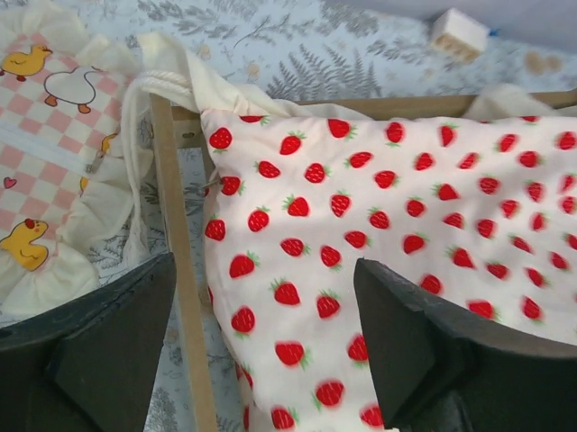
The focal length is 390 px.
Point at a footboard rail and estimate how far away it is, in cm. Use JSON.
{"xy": [174, 208], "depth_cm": 25.4}
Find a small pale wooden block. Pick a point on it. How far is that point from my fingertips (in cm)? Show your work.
Where the fingertips would meet: pixel (265, 269), depth: about 14.9 cm
Small pale wooden block: pixel (459, 33), depth: about 49.8 cm
Forward = object depth - fingertip depth = 49.8 - 14.9 = 34.9 cm
Right of the fingertips: about 24.6 cm
Down from the fingertips: about -26.1 cm
Straight-line distance = sqrt(forward^2 + right^2 + down^2) = sqrt(34.9^2 + 24.6^2 + (-26.1)^2) = 50.0 cm
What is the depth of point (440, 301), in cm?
10.0
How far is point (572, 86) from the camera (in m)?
0.59
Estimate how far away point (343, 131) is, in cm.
27.5
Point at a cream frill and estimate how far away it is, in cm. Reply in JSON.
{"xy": [59, 285], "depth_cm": 32.4}
